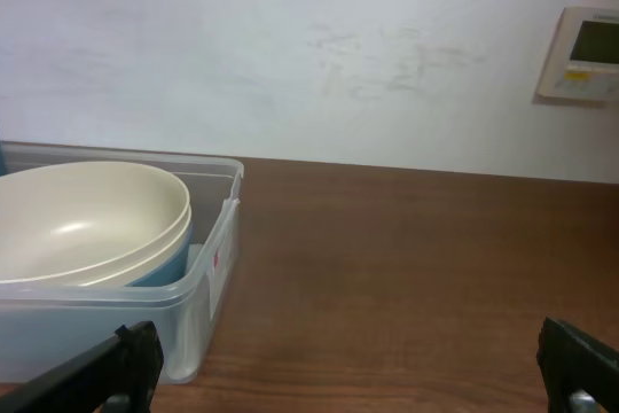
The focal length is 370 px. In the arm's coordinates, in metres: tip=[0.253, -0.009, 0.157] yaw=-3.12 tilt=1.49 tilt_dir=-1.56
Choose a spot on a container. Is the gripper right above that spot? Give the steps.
Container: at (93, 327)
Going straight down, the gripper lands: below the image
Offset right in the image ≈ -0.138 m
Offset up in the image ≈ 0.087 m
Image right, in the arm's axes = (cos(yaw), sin(yaw)) = (cos(-3.12), sin(-3.12)) = (-1.000, -0.022)
Image up, in the arm's axes = (-sin(yaw), cos(yaw)) = (0.022, -1.000)
Move = offset right × image right + offset up × image up = -0.138 × (-1.000, -0.022) + 0.087 × (0.022, -1.000) = (0.140, -0.084) m
Goal = tip + move = (0.253, -0.009) + (0.140, -0.084) = (0.393, -0.093) m
Length of the move = √(0.140² + (-0.084)²) = 0.163 m
Lined up (within 0.02 m)? 0.163 ≥ 0.02, so no
